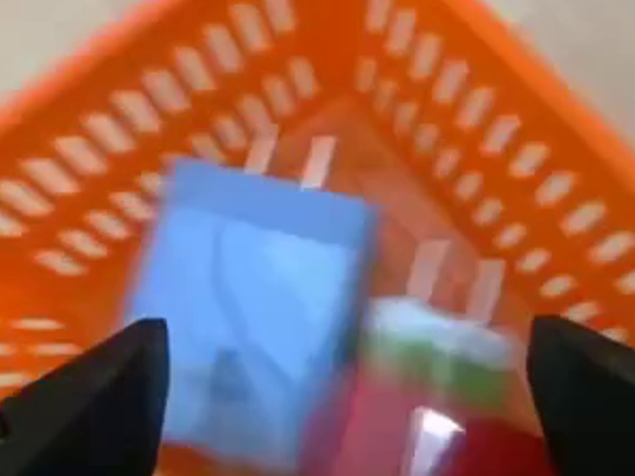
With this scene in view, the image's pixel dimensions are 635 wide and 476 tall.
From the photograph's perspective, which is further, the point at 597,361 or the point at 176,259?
the point at 176,259

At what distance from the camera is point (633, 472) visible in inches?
3.18

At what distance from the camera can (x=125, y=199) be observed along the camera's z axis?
0.148 meters

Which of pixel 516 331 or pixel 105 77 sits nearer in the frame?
pixel 105 77

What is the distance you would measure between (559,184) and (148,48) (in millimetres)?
77

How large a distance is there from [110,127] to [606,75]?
11.9cm

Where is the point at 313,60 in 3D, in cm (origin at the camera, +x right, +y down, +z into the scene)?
(-0.1, -3.9, 15.2)

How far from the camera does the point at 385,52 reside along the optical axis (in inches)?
5.63

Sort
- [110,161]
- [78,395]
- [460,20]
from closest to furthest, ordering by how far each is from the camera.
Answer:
[78,395] → [460,20] → [110,161]

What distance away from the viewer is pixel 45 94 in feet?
0.387

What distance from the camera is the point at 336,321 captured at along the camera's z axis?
0.418 feet

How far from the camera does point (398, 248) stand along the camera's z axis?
0.163 meters

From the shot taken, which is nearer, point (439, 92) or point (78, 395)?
point (78, 395)

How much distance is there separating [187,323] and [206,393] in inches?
0.53

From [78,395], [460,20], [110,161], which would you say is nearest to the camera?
[78,395]

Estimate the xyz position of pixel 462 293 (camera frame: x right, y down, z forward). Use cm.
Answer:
(3.3, 1.3, 16.0)

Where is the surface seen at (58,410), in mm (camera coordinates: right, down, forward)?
(-27, 18, 72)

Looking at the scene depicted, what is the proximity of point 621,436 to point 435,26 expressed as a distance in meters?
0.075

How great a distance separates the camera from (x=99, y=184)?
0.141 meters

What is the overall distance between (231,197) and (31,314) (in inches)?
2.03

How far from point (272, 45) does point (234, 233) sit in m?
0.041

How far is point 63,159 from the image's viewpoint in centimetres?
13.0

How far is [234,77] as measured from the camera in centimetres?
14.3
